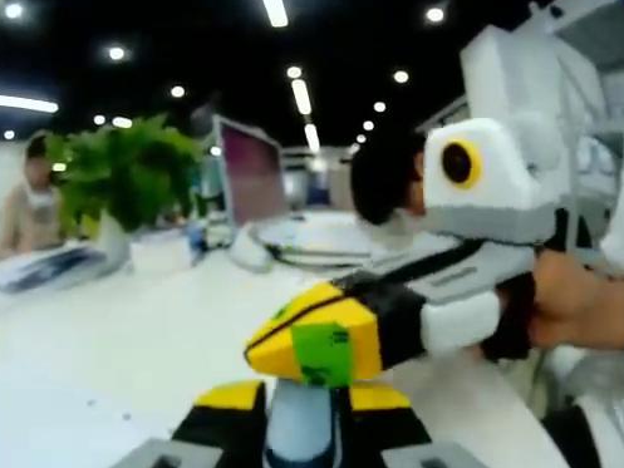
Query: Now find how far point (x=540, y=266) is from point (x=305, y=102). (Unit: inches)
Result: 206.7 in
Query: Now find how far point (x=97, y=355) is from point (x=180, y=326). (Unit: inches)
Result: 3.0 in
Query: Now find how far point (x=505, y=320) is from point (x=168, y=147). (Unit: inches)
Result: 19.1 in
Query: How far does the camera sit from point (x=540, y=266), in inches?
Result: 3.8 in
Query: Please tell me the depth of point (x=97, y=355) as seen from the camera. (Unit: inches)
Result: 5.2 in
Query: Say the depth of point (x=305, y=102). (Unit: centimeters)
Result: 468.8 cm
